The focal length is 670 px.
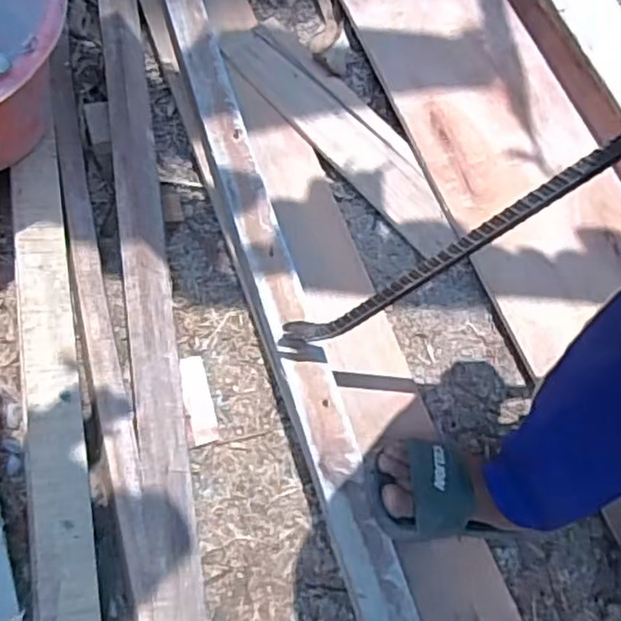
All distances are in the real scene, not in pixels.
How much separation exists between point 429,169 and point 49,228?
55.7cm

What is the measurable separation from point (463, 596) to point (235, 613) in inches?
10.67

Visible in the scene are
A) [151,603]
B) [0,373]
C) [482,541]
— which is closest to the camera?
[151,603]

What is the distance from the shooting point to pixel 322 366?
0.826m

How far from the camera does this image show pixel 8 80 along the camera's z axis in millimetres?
592

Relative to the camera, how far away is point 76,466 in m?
0.690

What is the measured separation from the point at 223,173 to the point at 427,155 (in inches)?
12.78

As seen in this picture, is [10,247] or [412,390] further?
[412,390]

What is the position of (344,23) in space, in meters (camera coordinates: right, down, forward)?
(0.055, -0.480, 1.085)

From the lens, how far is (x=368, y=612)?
74.1 centimetres

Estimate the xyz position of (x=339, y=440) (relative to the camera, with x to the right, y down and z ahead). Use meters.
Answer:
(0.030, 0.148, 0.797)

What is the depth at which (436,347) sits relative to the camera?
0.950 meters

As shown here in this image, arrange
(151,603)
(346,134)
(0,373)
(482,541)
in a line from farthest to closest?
(346,134) → (482,541) → (0,373) → (151,603)

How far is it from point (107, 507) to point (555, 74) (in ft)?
3.113

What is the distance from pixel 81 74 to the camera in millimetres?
935

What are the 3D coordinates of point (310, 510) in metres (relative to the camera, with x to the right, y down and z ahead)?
(-0.003, 0.238, 0.838)

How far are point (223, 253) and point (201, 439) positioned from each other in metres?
0.256

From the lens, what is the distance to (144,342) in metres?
0.754

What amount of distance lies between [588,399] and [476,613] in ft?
1.173

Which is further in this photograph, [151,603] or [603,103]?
[603,103]

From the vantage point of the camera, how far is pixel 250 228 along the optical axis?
34.01 inches

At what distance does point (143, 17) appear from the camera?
0.984m

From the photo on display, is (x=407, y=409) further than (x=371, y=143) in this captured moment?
No
